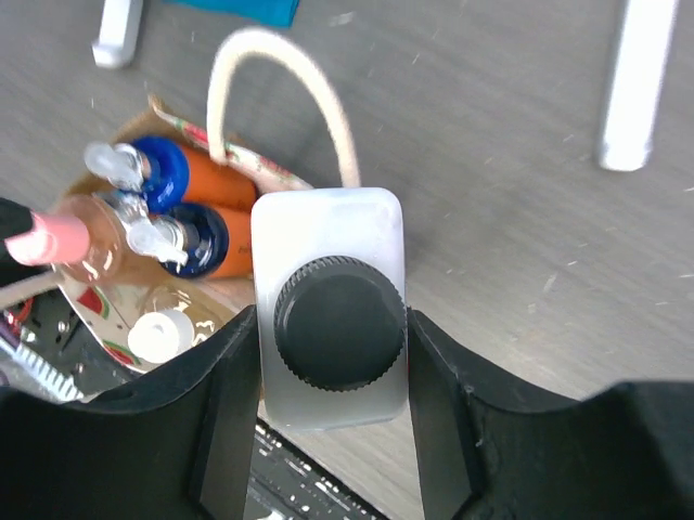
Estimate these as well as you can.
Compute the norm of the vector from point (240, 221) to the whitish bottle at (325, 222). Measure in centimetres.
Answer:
Somewhere around 21.2 centimetres.
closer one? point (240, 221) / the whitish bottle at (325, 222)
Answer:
The whitish bottle at (325, 222) is closer to the camera.
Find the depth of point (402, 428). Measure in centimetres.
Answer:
Roughly 39.7 centimetres from the viewpoint.
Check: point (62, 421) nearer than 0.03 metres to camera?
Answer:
nope
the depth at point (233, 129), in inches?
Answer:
Maybe 17.0 inches.
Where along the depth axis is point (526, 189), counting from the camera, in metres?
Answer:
About 0.369 metres.
